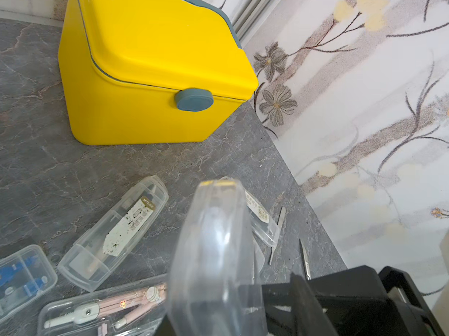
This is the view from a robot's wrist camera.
width (the case at <103, 246>) (cm): 4.8
distance from camera to the yellow box (cm): 24.1
